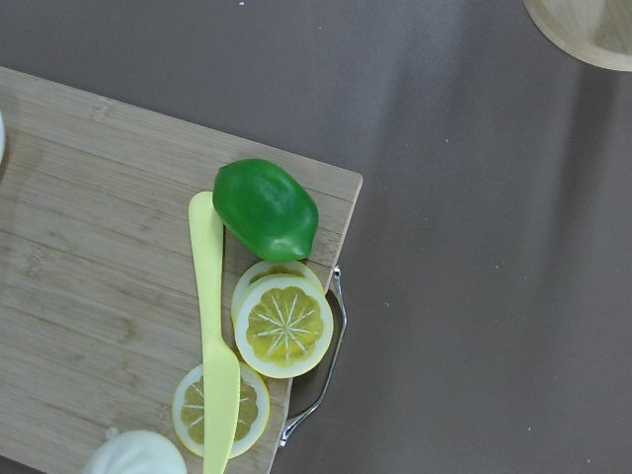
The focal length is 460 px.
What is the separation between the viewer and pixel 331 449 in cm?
28.7

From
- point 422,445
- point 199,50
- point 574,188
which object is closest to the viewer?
point 422,445

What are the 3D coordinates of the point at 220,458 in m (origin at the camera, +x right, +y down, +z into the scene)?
(-0.056, 0.130, 0.267)

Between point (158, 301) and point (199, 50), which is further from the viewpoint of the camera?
point (199, 50)

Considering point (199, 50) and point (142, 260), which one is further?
point (199, 50)

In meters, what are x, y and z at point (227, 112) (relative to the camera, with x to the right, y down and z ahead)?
(-0.064, -0.088, 0.325)

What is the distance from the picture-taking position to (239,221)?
0.256 m

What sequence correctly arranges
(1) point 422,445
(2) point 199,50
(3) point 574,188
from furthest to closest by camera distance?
1. (2) point 199,50
2. (3) point 574,188
3. (1) point 422,445

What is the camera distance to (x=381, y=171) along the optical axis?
0.314m

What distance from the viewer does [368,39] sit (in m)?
0.330

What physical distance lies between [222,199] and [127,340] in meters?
0.112

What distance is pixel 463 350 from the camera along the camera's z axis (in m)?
0.293

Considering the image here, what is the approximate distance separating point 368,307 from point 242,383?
93mm

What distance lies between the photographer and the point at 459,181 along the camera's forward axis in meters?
0.310

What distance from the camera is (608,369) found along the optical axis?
28.7 centimetres

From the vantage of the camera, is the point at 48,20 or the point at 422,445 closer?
the point at 422,445

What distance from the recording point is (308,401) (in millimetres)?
291

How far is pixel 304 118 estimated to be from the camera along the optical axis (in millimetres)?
322

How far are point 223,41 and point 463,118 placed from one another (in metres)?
0.181

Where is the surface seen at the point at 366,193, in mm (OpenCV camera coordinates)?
(34, -29, 312)

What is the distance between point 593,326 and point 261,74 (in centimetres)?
28.1

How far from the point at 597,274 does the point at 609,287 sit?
0.037ft

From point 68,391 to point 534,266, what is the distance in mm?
308
